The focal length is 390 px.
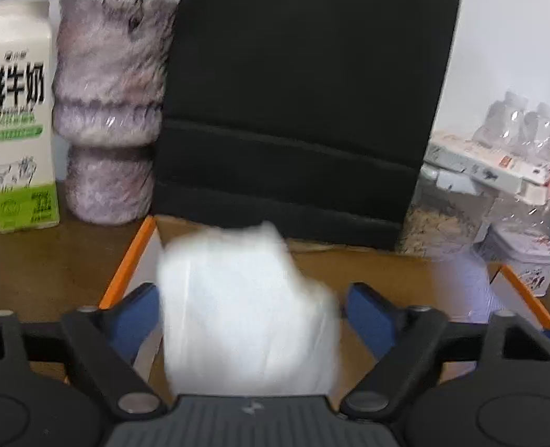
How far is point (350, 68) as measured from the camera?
323 mm

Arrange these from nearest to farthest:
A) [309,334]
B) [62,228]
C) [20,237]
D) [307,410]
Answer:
[307,410]
[309,334]
[20,237]
[62,228]

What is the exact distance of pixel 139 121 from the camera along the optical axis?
0.350 meters

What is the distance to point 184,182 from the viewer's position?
14.78 inches

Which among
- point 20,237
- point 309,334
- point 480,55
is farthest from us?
point 480,55

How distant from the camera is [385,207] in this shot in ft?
1.258

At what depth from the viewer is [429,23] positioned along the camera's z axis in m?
0.295

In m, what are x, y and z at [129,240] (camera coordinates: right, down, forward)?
(-0.149, 0.019, 0.383)

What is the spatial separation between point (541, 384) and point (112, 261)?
1.172 feet

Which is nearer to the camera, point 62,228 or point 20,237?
point 20,237

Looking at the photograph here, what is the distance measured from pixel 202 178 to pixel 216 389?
10.97 inches

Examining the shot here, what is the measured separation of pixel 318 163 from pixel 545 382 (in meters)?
0.320

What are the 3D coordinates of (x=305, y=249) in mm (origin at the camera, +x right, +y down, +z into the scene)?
(25, 21, 312)

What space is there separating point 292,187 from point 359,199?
0.223 feet

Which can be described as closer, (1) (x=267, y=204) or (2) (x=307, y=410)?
(2) (x=307, y=410)

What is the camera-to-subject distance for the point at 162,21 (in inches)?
12.48

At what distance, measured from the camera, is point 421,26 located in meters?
0.297

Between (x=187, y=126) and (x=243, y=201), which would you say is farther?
(x=243, y=201)

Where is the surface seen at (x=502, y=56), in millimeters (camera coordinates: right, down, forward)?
(301, -209, 410)

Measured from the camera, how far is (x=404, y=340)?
87mm

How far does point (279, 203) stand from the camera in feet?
1.261

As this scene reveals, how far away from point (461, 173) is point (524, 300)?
0.480ft

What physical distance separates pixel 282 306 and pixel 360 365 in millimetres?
177
